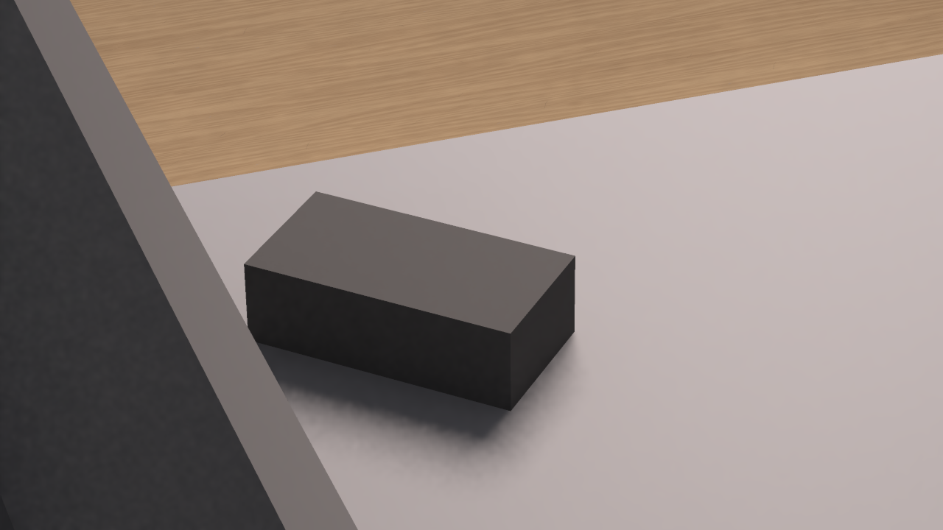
Q: How long would the block be if I held it up to a ruler (millimetres)? Return JSON.
A: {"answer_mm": 80}
Q: I'd like the distance from the camera to the block. In millimetres, please. Return JSON.
A: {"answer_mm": 748}
